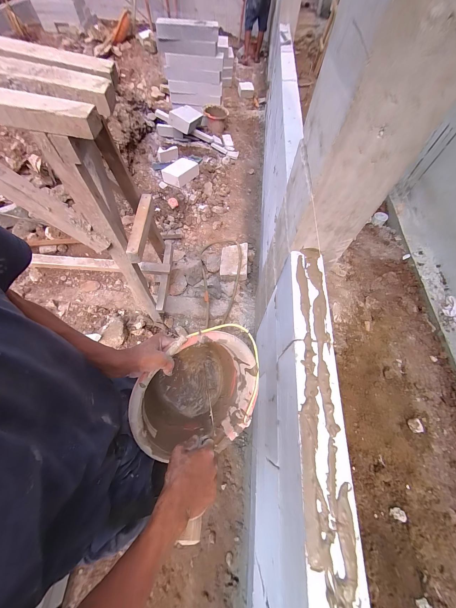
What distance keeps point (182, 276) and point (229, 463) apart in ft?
3.676

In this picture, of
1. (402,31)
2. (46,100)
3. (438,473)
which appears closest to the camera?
(402,31)

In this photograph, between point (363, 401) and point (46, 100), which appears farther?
point (363, 401)

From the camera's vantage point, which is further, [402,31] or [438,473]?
[438,473]

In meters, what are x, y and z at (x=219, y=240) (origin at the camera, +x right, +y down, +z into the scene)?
(-0.070, -0.515, 1.696)

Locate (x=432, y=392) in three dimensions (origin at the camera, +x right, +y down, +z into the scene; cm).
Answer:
(114.7, 49.3, 122.0)

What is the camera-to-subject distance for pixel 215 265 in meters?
1.564

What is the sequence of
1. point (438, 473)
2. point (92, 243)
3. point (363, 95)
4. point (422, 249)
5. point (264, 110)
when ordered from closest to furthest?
point (363, 95), point (92, 243), point (438, 473), point (422, 249), point (264, 110)

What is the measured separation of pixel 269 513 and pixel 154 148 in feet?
8.116

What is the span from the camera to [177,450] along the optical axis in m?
0.366

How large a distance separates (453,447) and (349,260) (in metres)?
1.201

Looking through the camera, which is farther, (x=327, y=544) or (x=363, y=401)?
(x=363, y=401)

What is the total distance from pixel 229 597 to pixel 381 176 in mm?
1508

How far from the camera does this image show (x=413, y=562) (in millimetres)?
916

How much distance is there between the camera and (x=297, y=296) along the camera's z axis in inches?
23.81

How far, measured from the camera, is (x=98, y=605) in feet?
0.774

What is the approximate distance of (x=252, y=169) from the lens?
197.7 centimetres

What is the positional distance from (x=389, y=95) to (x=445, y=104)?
9.0cm

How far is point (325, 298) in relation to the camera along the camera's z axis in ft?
1.971

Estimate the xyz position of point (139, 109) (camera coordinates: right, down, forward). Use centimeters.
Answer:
(-71.7, -158.8, 170.1)

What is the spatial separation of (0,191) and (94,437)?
70.5cm

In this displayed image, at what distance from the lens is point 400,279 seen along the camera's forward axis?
1513 mm

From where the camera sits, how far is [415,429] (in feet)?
3.680
